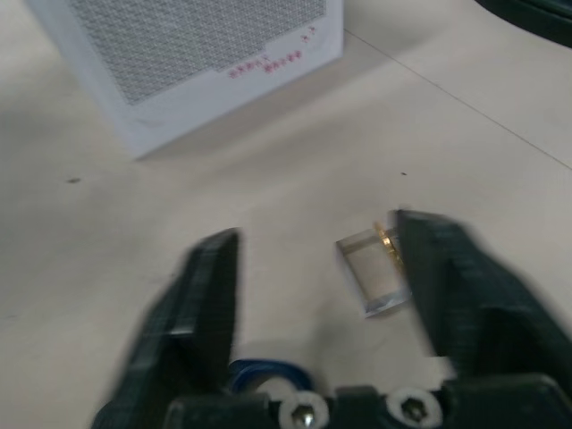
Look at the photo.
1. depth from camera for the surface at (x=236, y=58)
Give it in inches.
Roughly 7.7 inches
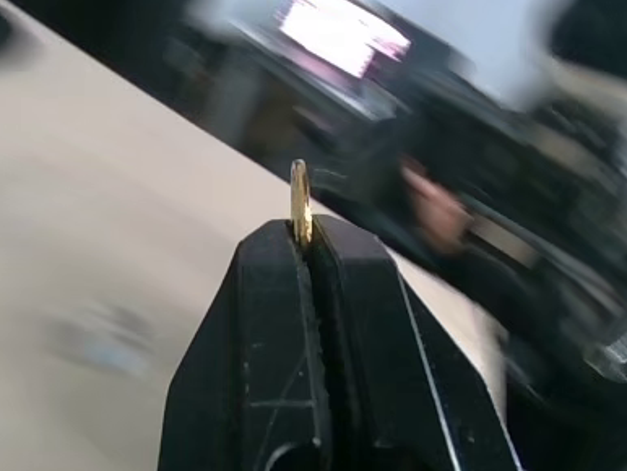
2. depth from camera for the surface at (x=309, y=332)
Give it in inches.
Roughly 2.7 inches
